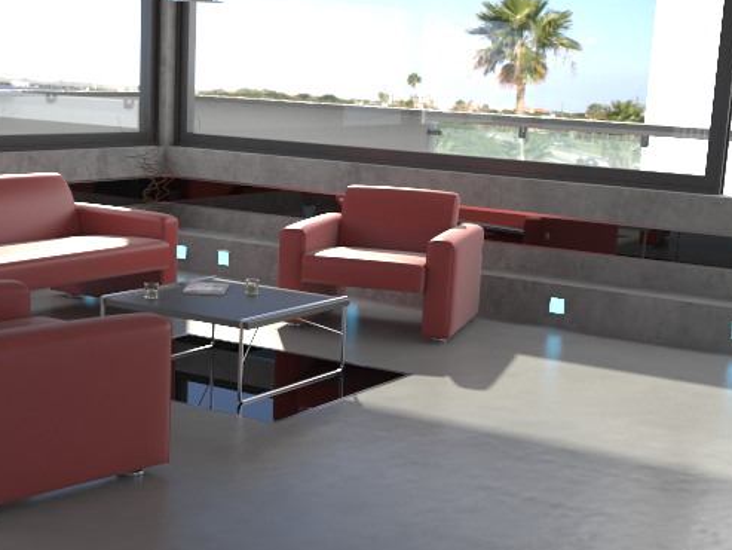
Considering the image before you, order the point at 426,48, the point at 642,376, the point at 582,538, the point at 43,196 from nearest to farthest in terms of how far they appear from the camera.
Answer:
1. the point at 582,538
2. the point at 642,376
3. the point at 43,196
4. the point at 426,48

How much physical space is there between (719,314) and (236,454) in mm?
4073

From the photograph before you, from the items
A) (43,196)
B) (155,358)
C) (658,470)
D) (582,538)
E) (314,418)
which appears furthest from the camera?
(43,196)

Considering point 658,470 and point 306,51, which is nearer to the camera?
point 658,470

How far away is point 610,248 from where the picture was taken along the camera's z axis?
30.7 feet

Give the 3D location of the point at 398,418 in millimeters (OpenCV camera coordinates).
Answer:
(164, 717, 6561)

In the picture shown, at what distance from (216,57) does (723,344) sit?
4.93 metres

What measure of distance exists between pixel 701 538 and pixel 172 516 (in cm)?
203

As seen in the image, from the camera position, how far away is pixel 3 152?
9754 mm

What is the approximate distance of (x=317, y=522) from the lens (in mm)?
4974

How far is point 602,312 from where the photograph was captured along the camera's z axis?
9042mm

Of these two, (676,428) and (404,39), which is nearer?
(676,428)

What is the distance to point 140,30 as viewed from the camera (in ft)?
36.3

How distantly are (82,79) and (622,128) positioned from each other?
13.9ft

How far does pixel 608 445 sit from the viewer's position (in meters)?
6.28

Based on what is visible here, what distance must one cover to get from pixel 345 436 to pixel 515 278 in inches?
135

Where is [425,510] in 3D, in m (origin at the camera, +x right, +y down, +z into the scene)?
(0.24, 0.93, 5.18)

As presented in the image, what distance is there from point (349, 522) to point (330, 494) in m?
0.34

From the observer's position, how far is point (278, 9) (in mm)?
10792

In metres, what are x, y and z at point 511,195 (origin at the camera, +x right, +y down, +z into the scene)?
(1.06, -0.57, 9.71)

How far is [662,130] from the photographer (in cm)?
929

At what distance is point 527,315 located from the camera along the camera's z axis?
9324mm

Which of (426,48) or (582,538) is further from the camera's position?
(426,48)
